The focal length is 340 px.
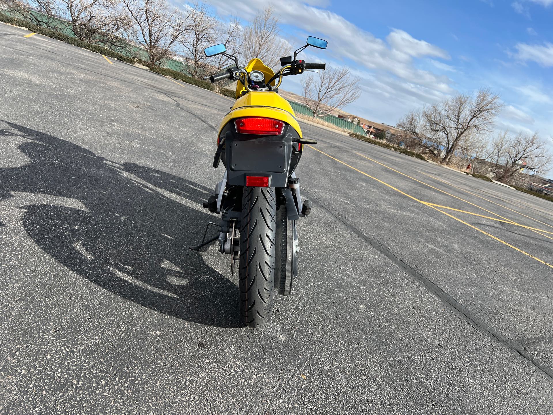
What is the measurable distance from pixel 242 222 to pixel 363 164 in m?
10.5

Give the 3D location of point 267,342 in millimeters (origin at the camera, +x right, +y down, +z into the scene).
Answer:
(-65, 976, 2475)

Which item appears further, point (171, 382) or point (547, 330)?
point (547, 330)

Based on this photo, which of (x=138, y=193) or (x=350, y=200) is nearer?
(x=138, y=193)

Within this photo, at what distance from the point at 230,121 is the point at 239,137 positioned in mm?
142

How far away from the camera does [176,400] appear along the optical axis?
1867mm

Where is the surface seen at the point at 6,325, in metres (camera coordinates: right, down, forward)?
(-1.64, 0.72, 2.08)

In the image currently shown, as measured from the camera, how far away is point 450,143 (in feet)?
156

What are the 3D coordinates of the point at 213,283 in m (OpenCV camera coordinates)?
(-0.55, 0.67, 3.00)

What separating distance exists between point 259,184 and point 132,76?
17085 mm

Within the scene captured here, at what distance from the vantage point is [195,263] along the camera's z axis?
10.7ft

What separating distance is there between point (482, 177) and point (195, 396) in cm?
3627

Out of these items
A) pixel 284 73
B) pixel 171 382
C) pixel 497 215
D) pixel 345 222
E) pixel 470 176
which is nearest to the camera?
pixel 171 382

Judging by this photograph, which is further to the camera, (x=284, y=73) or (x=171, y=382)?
(x=284, y=73)

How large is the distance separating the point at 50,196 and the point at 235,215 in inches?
98.0

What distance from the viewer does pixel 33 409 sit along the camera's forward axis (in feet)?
5.40

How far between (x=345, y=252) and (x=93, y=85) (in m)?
10.1

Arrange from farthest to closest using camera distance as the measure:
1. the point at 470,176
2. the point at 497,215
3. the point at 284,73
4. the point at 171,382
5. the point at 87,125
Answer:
the point at 470,176
the point at 497,215
the point at 87,125
the point at 284,73
the point at 171,382

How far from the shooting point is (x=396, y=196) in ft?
27.6

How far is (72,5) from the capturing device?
30375 millimetres

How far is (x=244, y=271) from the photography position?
2.26m

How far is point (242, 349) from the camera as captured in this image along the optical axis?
235cm

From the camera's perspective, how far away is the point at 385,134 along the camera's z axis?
192 ft
